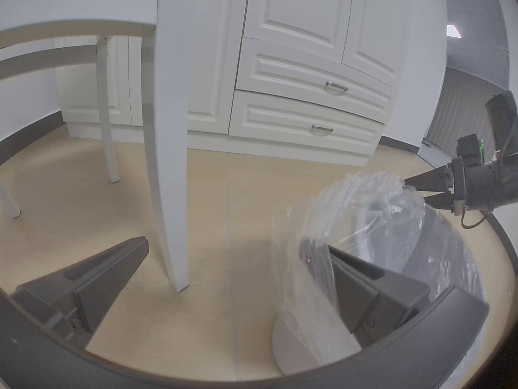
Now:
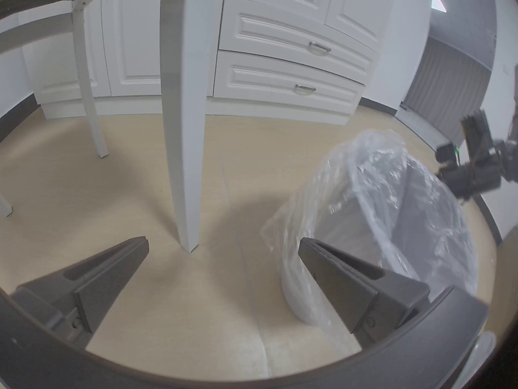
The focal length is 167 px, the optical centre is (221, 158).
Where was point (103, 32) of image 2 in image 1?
[129, 64]
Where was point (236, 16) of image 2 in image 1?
[253, 57]
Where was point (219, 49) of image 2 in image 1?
[236, 89]
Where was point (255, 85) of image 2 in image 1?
[271, 125]
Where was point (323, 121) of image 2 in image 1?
[341, 162]
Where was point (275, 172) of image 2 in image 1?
[283, 216]
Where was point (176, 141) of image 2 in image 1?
[157, 186]
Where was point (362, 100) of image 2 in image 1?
[382, 139]
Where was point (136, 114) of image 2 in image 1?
hidden
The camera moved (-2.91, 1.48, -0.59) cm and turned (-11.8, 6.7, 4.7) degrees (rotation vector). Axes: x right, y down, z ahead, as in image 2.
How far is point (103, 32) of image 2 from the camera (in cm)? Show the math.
Same point in image 1: (129, 64)
Lens distortion: too large to triangulate
Depth ≈ 39.9 cm
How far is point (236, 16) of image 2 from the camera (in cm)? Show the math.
Same point in image 1: (253, 57)
Lens distortion: too large to triangulate
Depth ≈ 44.3 cm
